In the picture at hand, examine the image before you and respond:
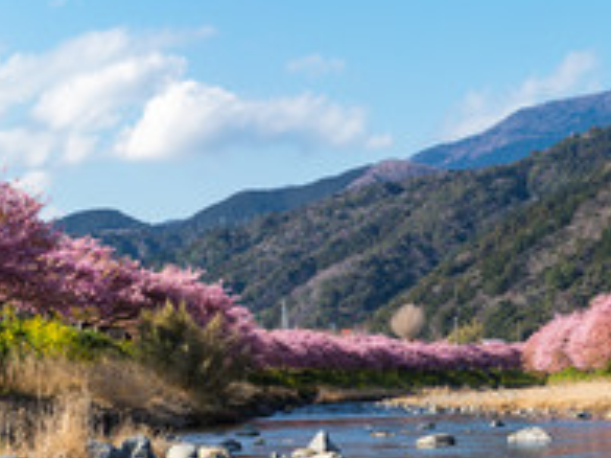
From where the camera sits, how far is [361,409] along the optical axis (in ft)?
213

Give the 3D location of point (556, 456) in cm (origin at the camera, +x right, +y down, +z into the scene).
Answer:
(454, 412, 2346)

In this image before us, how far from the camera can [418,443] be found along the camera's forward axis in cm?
2907

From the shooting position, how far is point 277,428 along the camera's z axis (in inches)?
1633

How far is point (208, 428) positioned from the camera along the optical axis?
42141 millimetres

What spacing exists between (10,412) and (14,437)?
446 centimetres

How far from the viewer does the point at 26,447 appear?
21068 mm

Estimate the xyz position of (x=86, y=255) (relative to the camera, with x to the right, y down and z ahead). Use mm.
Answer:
(-11727, 1436, 70085)

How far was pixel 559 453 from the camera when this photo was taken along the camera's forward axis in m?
24.4

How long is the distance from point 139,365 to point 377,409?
21.0m

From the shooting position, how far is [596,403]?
156 feet

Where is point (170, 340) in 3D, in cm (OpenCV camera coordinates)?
(-509, 422, 4942)

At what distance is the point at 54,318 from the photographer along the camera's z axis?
185ft

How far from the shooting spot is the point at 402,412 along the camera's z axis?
58.2 meters
